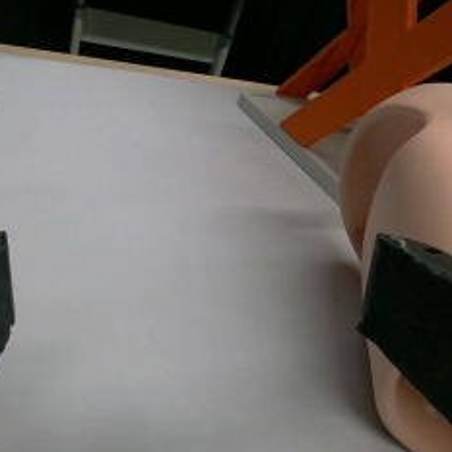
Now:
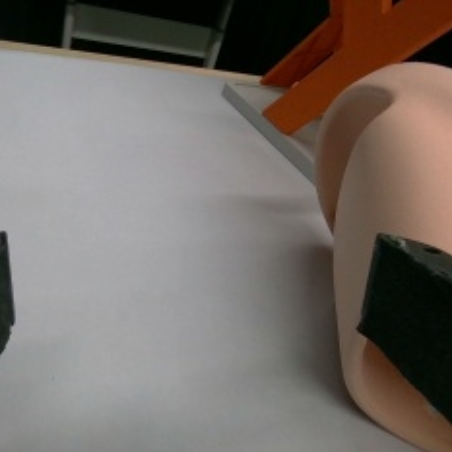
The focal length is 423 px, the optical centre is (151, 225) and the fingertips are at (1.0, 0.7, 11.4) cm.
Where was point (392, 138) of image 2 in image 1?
[426, 159]
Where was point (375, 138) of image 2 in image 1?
[408, 160]
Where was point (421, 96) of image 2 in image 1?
out of view
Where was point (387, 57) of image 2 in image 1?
[412, 73]
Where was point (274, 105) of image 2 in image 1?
[292, 117]
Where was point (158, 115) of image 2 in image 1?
[175, 126]
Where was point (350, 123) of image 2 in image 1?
[379, 142]
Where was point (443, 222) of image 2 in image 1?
out of view
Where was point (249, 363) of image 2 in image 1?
[265, 378]
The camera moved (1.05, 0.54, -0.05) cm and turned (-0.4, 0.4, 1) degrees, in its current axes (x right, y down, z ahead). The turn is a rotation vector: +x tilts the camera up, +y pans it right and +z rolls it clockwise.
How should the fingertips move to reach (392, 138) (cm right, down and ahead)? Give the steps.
Same point in image 1: (426, 159)
Lens distortion: small
Without the rotation = (426, 159) rotated by (0.4, -0.4, -1) degrees = (421, 152)
Shift in x = 421 - 392 = 29 px
Pixels from centre = 421 - 151 = 270 px
Depth = (focal length * move right - pixels from centre * move ahead) / shift = (423 * 1.05 - 270 * (-0.05)) / 29 = (444.15 - (-13.5)) / 29 = 457.65 / 29 = 15.8 cm
Right of the camera = (x - centre x) * depth / focal length = (392 - 151) * 15.8 / 423 = 9.0 cm
Down from the camera = (y - centre y) * depth / focal length = (138 - 225) * 15.8 / 423 = -3.2 cm
Offset = (right, down, depth) - fingertips = (9.0, -3.2, 15.8) - (1.0, 0.7, 11.4) = (8.0, -3.9, 4.4) cm
Would closing now pinch that exact spot? no
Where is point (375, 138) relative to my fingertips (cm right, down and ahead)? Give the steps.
Same point in image 1: (408, 160)
Lens distortion: small
Without the rotation = (408, 160) rotated by (0.4, -0.4, -1) degrees = (403, 153)
Shift in x = 403 - 375 = 28 px
Pixels from centre = 403 - 151 = 252 px
Depth = (focal length * move right - pixels from centre * move ahead) / shift = (423 * 1.05 - 252 * (-0.05)) / 28 = (444.15 - (-12.6)) / 28 = 456.75 / 28 = 16.3 cm
Right of the camera = (x - centre x) * depth / focal length = (375 - 151) * 16.3 / 423 = 8.6 cm
Down from the camera = (y - centre y) * depth / focal length = (138 - 225) * 16.3 / 423 = -3.4 cm
Offset = (right, down, depth) - fingertips = (8.6, -3.4, 16.3) - (1.0, 0.7, 11.4) = (7.6, -4.1, 4.9) cm
Would closing now pinch that exact spot? no
